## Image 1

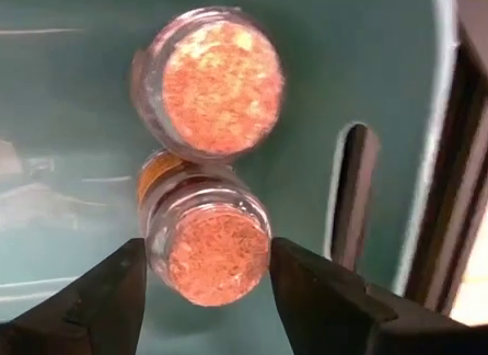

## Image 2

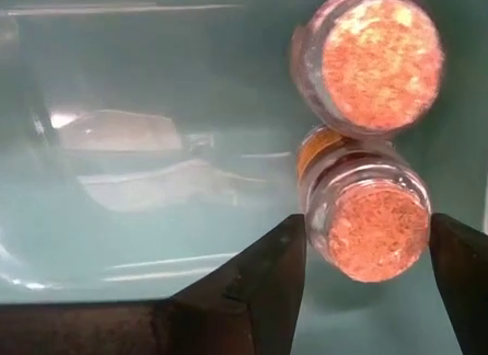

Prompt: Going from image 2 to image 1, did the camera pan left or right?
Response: right

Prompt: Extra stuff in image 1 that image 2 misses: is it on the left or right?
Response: right

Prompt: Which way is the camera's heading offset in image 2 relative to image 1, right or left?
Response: left

